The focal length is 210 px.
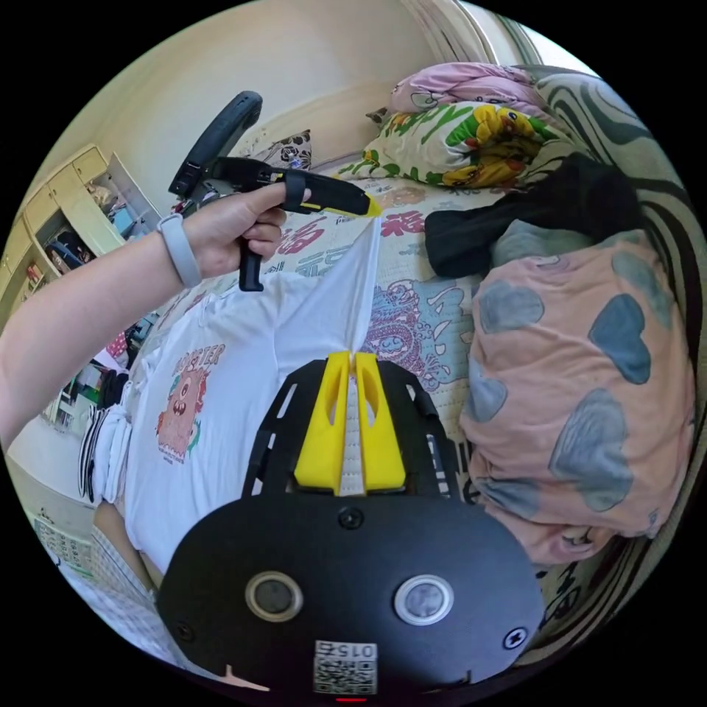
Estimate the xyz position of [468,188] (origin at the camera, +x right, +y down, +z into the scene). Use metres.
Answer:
(0.314, -0.473, 0.404)

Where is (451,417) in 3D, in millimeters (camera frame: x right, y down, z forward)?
(89, 53, 175)

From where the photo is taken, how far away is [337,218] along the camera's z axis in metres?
0.478

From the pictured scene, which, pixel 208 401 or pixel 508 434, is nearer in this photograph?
pixel 508 434

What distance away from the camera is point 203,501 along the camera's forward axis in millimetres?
195

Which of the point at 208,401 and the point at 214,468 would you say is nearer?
the point at 214,468

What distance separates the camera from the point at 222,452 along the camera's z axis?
0.224 meters

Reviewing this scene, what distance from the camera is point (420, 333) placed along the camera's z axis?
227mm

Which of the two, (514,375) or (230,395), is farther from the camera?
(230,395)

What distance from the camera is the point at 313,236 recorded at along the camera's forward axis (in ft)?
1.472

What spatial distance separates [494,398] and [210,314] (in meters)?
0.537

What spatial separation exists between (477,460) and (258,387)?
10.25 inches

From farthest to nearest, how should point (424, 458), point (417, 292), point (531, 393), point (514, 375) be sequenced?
point (417, 292)
point (514, 375)
point (531, 393)
point (424, 458)

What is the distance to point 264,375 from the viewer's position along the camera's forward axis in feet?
0.865

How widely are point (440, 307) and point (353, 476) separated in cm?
21.2

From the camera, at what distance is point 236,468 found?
20.7cm

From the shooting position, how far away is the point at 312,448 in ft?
0.222

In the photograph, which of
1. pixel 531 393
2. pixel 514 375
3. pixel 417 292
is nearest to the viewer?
pixel 531 393

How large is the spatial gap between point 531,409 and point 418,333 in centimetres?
14.6

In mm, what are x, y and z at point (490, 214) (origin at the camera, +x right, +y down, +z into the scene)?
(194, -208, 215)

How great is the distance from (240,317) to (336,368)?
0.335 meters

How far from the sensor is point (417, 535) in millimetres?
39

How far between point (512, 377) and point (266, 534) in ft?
0.561
